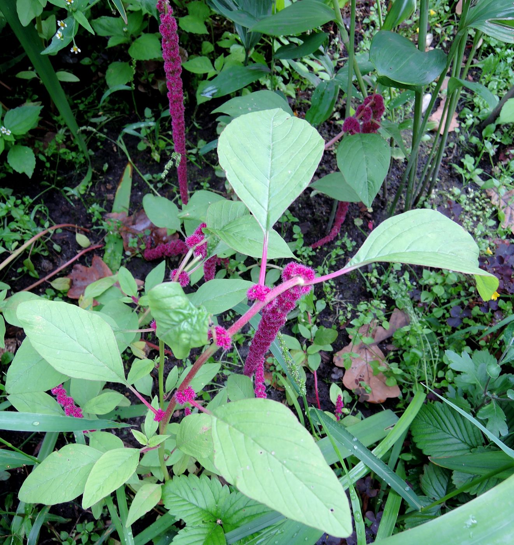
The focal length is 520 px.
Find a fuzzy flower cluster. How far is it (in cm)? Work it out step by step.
Position in the image: (275, 322)
Endpoints: (255, 396), (301, 265)
Apparent size = √((301 − 255)² + (396 − 265)²) = 139 px
True size ≈ 11.3 cm
Depth = focal length × true size / apparent size = 520 × 11.3 / 139 = 42.3 cm
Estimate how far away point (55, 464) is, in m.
0.44
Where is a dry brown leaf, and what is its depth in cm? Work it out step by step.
Position in the image: (139, 230)
Endpoints: (106, 218), (177, 238)
Apparent size = √((177 − 106)² + (238 − 218)²) = 74 px
True size ≈ 11.5 cm
Depth = focal length × true size / apparent size = 520 × 11.5 / 74 = 80.8 cm
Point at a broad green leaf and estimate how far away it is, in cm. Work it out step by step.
Position in the image: (426, 247)
Endpoints: (371, 232), (497, 279)
Apparent size = √((497 − 371)² + (279 − 232)²) = 134 px
True size ≈ 10.1 cm
Depth = focal length × true size / apparent size = 520 × 10.1 / 134 = 39.2 cm
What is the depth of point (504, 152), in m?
0.88
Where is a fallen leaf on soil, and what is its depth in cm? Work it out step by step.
Position in the image: (369, 356)
Endpoints: (360, 400), (395, 308)
Apparent size = √((395 − 360)² + (400 − 308)²) = 98 px
True size ≈ 13.5 cm
Depth = focal length × true size / apparent size = 520 × 13.5 / 98 = 71.6 cm
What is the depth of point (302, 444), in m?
0.33
